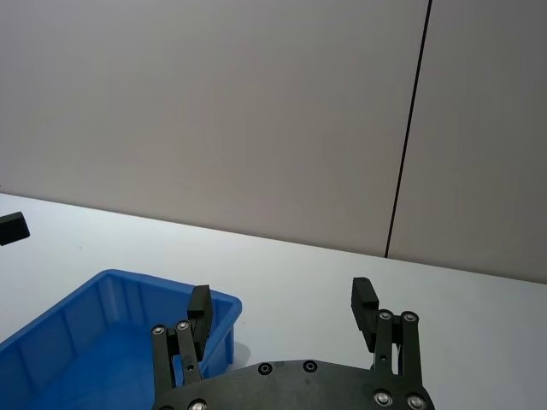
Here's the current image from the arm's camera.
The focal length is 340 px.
Q1. Order the surface at (115, 68) and the box located at (86, 328) by distance to the camera: which is closest?
A1. The box located at (86, 328)

Q2. So how far away from us is the surface at (363, 115) in this picture? No need to be exact. Write numbers in words.
A2. Fifty centimetres

Q3. Is the surface at (79, 82) located more distant from the camera compared to the surface at (355, 384)? (yes/no)
A3. Yes

Q4. The surface at (389, 152) and the surface at (529, 354): which of them is farther from the lens?
A4. The surface at (389, 152)

Q5. Distance from the surface at (389, 152) to the box located at (86, 328)? No need to be exact. Write numbers in words.
A5. Forty-six centimetres

Q6. how far the surface at (363, 115) from the surface at (79, 82)
No need to be exact. Write numbers in words.
A6. Fifty-one centimetres

Q7. please estimate depth for the surface at (380, 41)
No need to be exact. Write numbers in words.
A7. Forty-six centimetres

